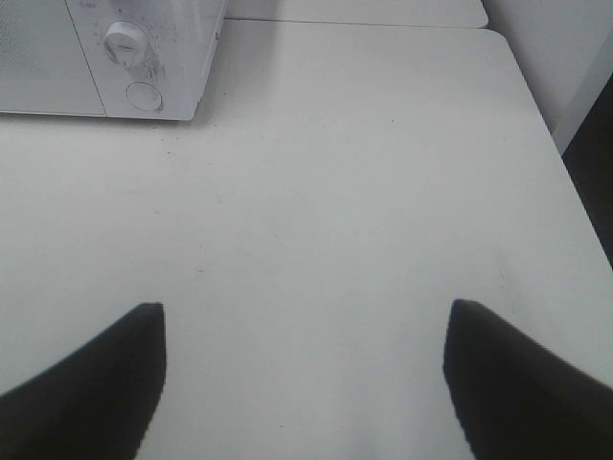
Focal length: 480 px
distance camera the point at (x=33, y=134)
Give it in mm.
Answer: 517 mm
800 mm: is the point at (x=541, y=235) farther than that from the camera? (Y/N)
Answer: N
So how far away from us is the point at (x=329, y=130) in this picture? Give it in mm.
Answer: 534 mm
Find the distance between the point at (x=511, y=75) and the camera. Give it in mm.
Answer: 616 mm
Work out how far the point at (x=530, y=27) is from the camera's viewpoint. Give it in mm.
Answer: 635 mm
